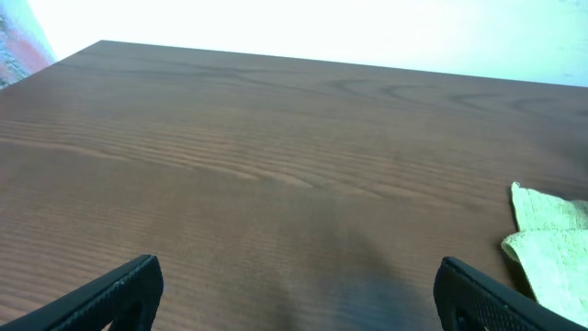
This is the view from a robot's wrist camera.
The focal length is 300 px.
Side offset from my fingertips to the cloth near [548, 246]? 23.1 cm right
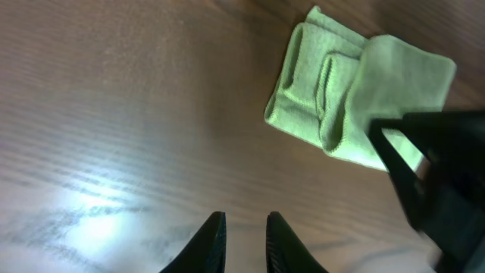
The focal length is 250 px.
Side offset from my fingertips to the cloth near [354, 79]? 10.4 cm right
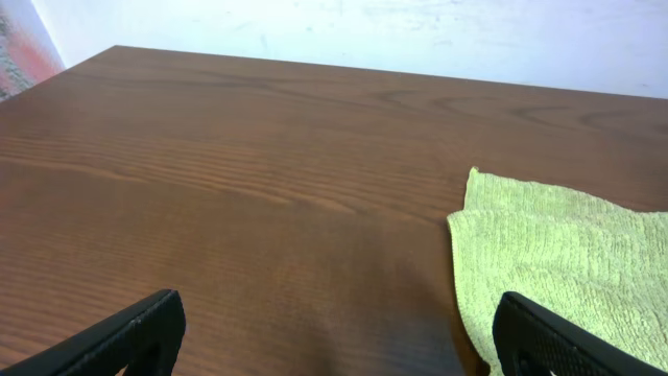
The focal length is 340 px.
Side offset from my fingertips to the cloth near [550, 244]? 18.7 cm right
